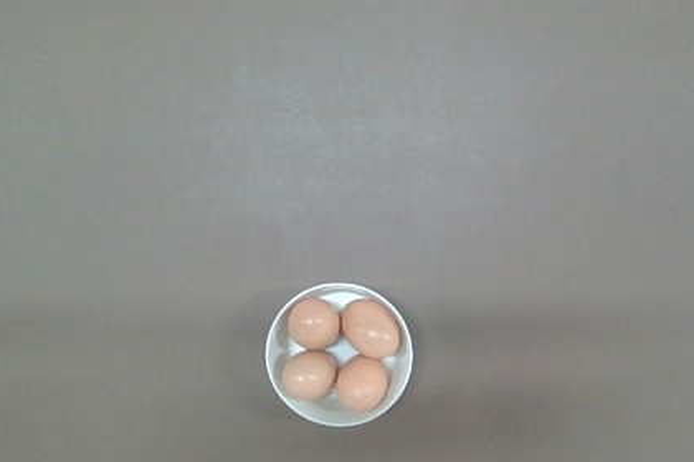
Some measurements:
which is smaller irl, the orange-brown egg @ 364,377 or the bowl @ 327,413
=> The orange-brown egg.
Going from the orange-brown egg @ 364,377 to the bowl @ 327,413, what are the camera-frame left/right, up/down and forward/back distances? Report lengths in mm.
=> 31 mm to the left; 31 mm down; 7 mm forward.
